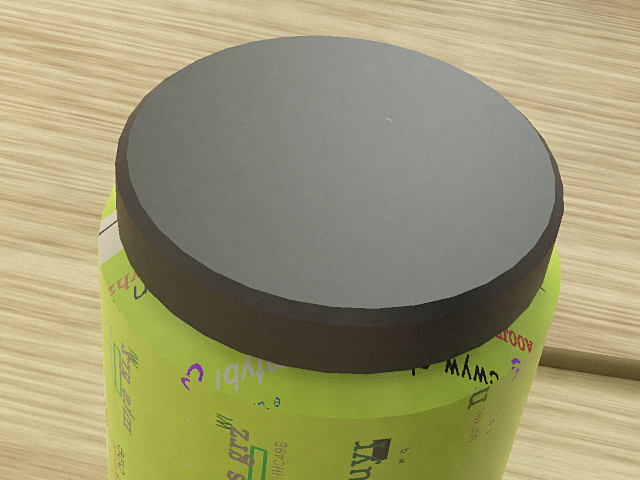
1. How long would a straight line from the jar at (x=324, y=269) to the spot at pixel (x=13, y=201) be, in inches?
7.9
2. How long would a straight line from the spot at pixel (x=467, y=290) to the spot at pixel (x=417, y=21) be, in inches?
11.3
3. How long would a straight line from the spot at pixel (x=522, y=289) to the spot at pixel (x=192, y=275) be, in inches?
2.1
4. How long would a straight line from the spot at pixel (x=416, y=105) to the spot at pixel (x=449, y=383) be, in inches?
2.2
